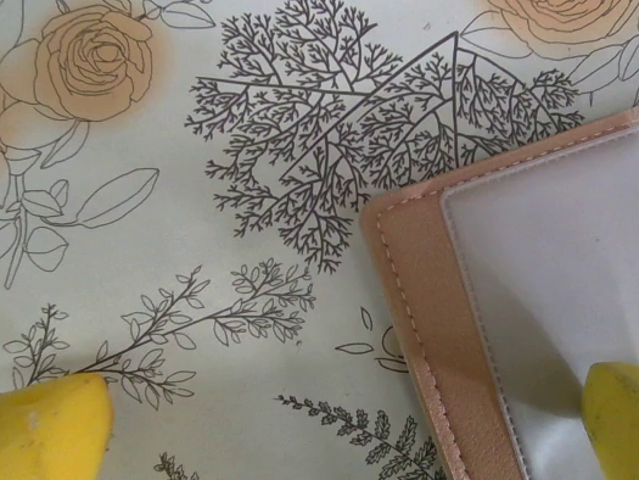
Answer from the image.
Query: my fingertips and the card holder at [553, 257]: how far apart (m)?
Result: 0.051 metres
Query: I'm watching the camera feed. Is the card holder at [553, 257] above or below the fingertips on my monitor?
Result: above
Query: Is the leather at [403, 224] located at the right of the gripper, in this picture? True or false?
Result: true
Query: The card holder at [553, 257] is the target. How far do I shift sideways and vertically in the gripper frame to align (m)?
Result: 0.044 metres to the right and 0.021 metres up
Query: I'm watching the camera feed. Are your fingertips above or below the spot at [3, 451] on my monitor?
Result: above
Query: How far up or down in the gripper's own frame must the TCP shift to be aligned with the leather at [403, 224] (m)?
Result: 0.027 metres up
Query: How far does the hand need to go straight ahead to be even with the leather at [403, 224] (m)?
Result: 0.020 metres
